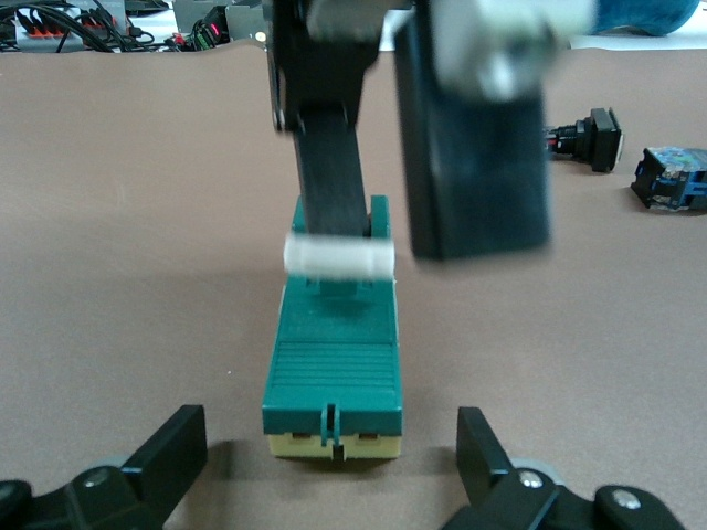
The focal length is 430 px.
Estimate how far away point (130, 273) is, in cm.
22.6
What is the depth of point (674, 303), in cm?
21.0
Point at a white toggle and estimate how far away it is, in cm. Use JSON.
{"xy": [338, 256], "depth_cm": 15.2}
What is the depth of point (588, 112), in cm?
43.2
